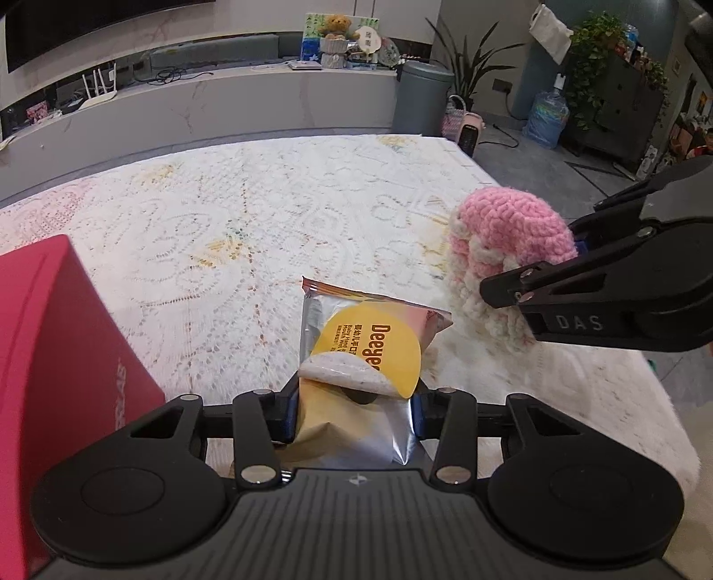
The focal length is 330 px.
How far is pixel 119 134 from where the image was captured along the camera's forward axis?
1.132 m

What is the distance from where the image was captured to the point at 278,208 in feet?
1.048

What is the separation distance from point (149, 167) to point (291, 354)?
0.353 meters

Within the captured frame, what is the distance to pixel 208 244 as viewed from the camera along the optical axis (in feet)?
0.902

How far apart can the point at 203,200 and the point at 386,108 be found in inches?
58.37

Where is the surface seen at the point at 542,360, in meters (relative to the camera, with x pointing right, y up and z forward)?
(0.147, -0.050, 0.233)

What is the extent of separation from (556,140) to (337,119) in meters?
1.606

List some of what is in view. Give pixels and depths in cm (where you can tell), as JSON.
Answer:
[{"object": "grey bin", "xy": [424, 98], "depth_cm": 130.4}, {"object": "red box", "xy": [58, 370]}, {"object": "white lace mat", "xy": [250, 209]}, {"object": "toy", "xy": [508, 236]}, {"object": "long low cabinet", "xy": [214, 102], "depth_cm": 122.5}]

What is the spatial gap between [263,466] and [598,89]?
9.194 ft

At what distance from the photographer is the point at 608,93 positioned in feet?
5.210

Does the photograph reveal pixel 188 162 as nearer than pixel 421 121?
Yes

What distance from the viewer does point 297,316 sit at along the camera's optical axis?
0.236m

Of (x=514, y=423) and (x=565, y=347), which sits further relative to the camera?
(x=565, y=347)

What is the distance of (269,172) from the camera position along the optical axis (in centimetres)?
36.6

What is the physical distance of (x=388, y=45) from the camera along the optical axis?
1.398 meters

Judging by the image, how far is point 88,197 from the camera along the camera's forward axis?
0.313 metres

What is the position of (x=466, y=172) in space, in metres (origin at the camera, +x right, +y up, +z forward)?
(0.154, 0.177, 0.432)

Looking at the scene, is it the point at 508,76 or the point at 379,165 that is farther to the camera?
the point at 508,76
